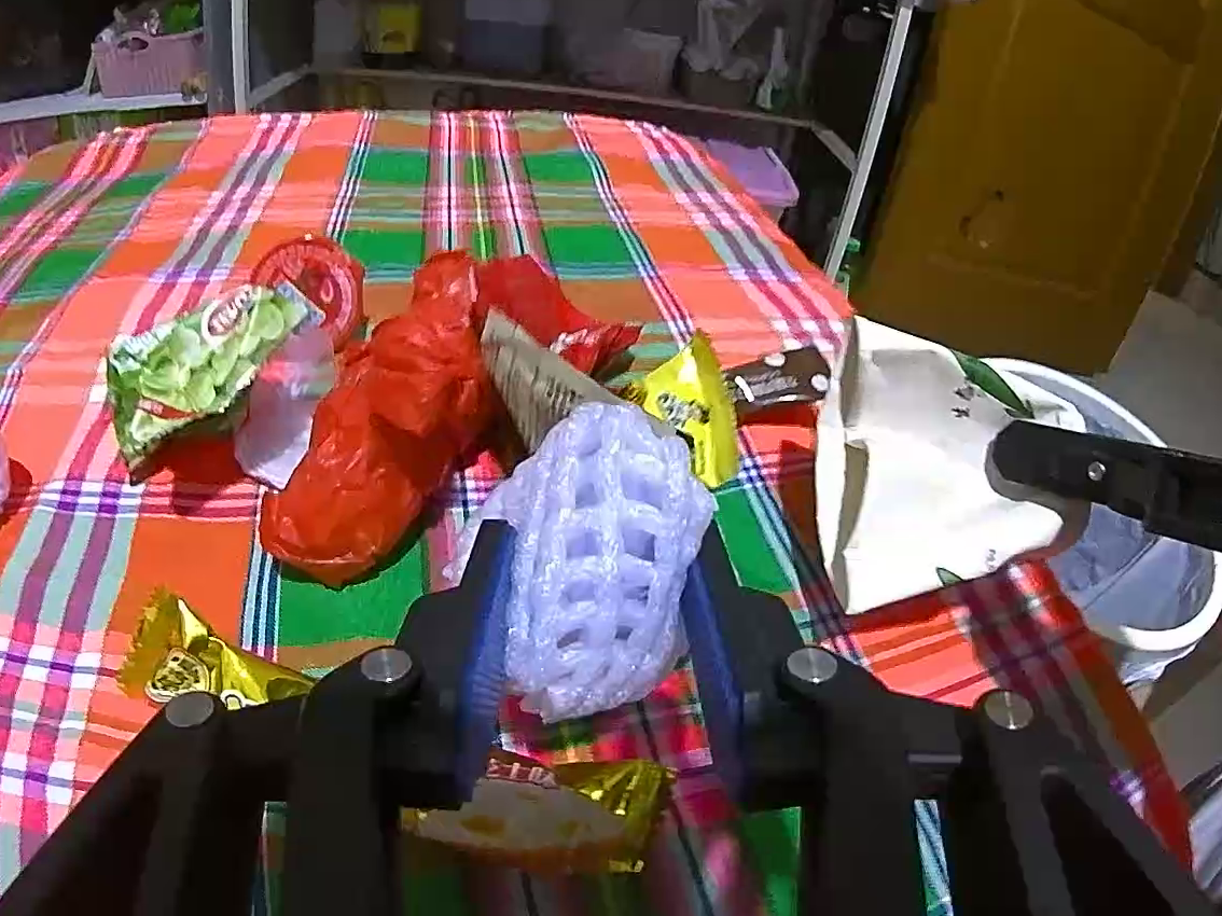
The red plastic bag near <408, 402> is roughly 1.6 in across.
Looking through the camera, the white trash bin near <1146, 592> is about 12.5 in away.
